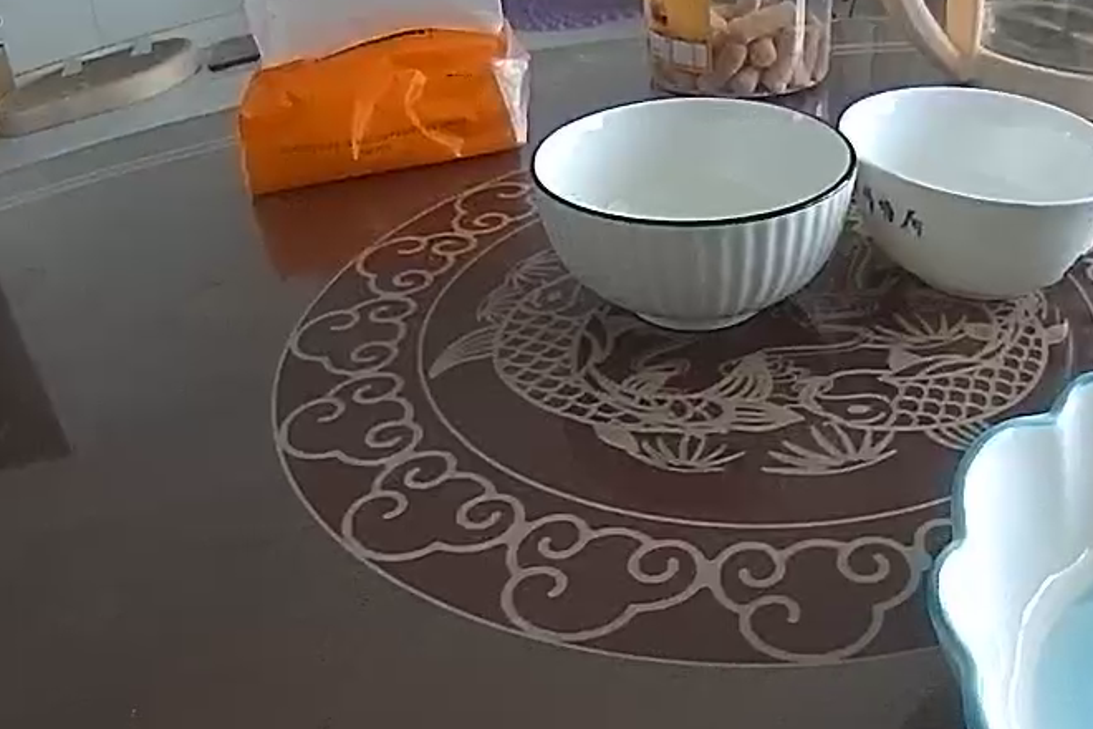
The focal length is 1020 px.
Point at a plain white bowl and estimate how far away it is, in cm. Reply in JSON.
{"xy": [661, 168], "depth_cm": 38.0}
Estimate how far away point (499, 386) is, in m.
0.349
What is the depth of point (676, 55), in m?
0.527
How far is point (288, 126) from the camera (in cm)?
46.1
